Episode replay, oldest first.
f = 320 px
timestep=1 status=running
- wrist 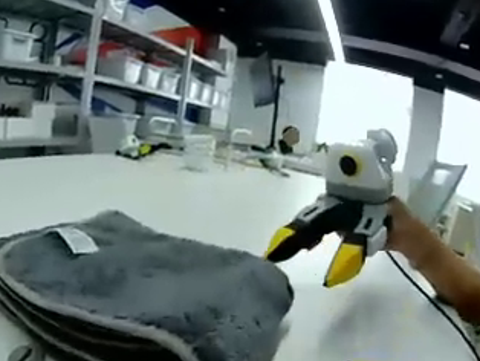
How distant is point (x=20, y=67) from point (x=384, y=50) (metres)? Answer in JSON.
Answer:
{"estimate_m": 5.01}
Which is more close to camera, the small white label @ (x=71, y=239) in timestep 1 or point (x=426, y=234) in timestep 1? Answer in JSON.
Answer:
{"estimate": "small white label @ (x=71, y=239) in timestep 1"}
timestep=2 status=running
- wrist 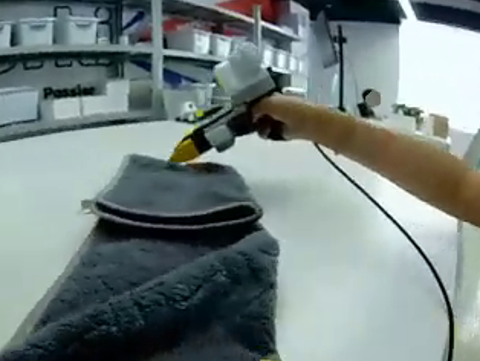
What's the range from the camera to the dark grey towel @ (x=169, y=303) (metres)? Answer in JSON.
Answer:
{"estimate_m": 0.16}
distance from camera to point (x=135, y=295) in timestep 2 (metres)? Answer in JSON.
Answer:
{"estimate_m": 0.16}
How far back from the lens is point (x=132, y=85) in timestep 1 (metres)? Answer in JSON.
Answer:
{"estimate_m": 2.92}
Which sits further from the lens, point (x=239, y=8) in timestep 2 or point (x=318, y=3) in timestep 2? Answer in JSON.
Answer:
{"estimate": "point (x=318, y=3) in timestep 2"}
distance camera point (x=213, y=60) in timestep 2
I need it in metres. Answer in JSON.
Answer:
{"estimate_m": 3.21}
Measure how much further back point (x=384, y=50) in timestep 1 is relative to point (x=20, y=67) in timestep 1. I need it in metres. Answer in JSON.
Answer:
{"estimate_m": 2.89}
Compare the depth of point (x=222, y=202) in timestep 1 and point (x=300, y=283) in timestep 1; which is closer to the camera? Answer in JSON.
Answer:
{"estimate": "point (x=300, y=283) in timestep 1"}
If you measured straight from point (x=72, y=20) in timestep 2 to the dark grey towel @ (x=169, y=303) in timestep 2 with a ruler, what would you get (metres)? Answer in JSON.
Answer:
{"estimate_m": 2.49}
